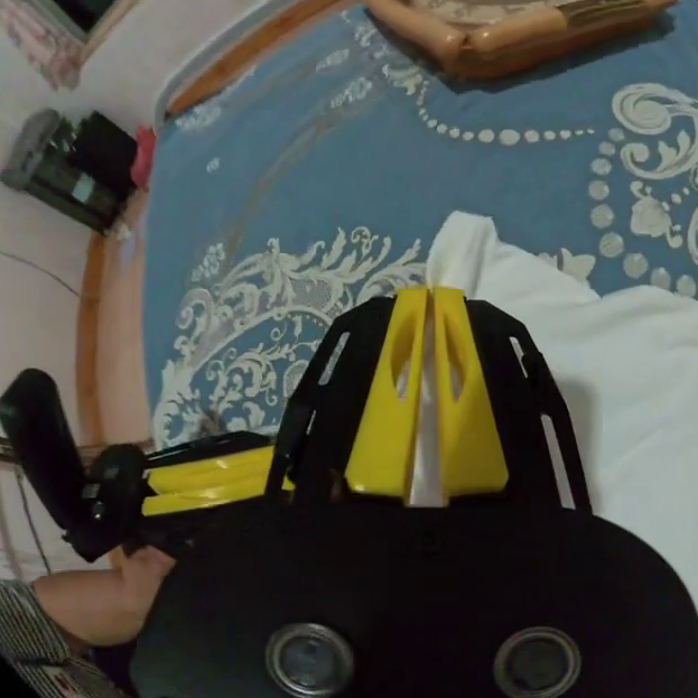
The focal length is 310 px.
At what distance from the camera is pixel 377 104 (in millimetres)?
298

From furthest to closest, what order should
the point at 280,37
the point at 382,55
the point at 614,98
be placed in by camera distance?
the point at 280,37 > the point at 382,55 > the point at 614,98

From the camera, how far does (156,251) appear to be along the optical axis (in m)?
0.472

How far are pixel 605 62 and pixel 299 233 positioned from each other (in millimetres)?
410

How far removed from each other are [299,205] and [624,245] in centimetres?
32.2

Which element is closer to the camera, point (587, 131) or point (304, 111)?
point (587, 131)

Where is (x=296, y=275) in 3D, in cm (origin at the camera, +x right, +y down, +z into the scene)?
(-5.5, -7.3, 31.3)

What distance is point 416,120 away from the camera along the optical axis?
10.74 inches

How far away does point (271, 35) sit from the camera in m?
0.467

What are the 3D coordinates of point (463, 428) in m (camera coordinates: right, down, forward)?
(0.026, 0.019, 0.070)

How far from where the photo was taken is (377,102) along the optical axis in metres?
0.298

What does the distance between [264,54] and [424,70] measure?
1.379 ft

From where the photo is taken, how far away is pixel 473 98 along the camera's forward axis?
244 millimetres

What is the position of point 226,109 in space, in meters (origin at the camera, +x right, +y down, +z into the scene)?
(-0.258, -0.425, 0.467)

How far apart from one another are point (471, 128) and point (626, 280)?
0.210 meters

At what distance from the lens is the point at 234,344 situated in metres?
0.338

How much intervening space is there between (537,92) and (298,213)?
29.3 cm

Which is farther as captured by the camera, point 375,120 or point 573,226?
point 375,120

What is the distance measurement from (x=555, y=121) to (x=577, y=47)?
13.9 centimetres

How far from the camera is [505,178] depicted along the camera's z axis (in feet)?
0.732

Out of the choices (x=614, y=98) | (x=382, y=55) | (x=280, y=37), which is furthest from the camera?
(x=280, y=37)

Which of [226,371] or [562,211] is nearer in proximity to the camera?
[562,211]

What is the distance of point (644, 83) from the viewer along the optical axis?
5.75 inches
